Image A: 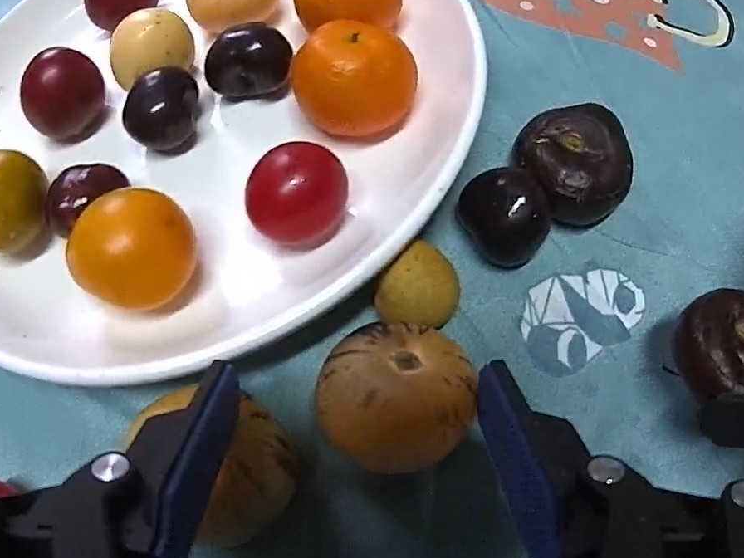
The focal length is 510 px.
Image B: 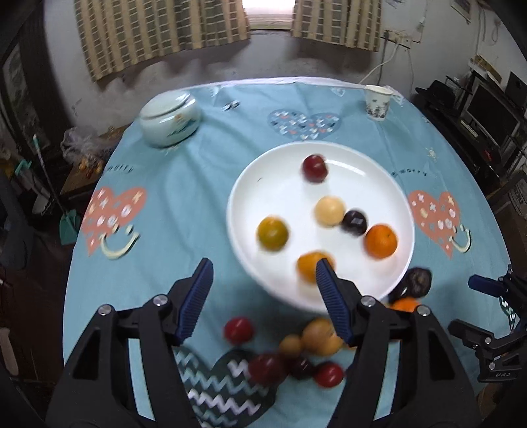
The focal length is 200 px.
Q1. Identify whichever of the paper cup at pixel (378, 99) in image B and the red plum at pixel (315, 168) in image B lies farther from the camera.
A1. The paper cup

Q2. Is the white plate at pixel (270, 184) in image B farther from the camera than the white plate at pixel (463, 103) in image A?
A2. Yes

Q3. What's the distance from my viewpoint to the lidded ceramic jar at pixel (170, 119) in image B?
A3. Approx. 0.325 meters

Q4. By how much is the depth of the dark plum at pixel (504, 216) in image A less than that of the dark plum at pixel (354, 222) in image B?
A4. 0.086 meters

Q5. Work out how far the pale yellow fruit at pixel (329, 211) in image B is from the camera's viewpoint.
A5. Approx. 0.241 meters

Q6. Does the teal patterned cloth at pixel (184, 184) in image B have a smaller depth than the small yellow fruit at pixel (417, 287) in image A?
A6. No

